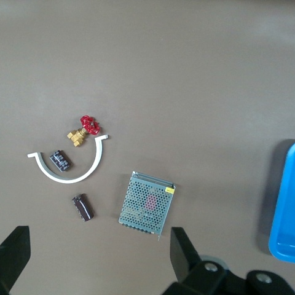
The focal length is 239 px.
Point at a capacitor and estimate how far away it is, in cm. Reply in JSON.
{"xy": [82, 207], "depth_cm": 56.7}
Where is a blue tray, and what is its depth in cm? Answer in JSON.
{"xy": [291, 209], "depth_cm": 52.2}
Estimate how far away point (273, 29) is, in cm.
49.9
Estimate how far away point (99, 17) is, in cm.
54.6
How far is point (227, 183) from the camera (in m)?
0.539
